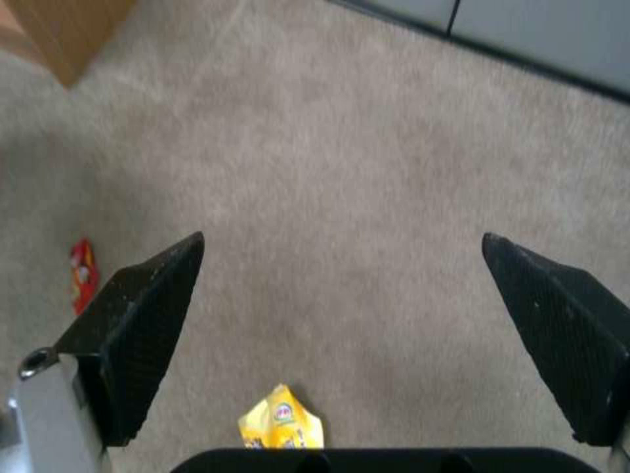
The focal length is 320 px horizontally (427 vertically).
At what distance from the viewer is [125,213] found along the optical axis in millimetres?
436

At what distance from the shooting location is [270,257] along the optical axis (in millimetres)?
424

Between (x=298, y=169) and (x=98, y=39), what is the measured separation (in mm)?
367

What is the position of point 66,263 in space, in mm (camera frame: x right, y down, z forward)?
(-329, 27, 416)

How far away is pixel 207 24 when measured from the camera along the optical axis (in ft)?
1.718

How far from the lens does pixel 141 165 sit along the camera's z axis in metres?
0.457

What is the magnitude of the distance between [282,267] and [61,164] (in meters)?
0.342

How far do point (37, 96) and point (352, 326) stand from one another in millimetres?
540

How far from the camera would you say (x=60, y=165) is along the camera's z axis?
1.486ft

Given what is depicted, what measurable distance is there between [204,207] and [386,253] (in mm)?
255

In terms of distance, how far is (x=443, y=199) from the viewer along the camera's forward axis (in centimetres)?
45.3

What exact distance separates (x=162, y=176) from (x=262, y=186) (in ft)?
0.470

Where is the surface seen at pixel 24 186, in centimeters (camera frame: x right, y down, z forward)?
(-41.0, -5.3, 44.3)

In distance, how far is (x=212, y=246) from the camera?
425 millimetres

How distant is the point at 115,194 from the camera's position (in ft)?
1.454

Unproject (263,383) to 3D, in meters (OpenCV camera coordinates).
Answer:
(-0.062, 0.131, 0.379)

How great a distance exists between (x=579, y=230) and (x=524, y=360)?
168mm

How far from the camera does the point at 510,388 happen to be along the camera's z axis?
389 mm
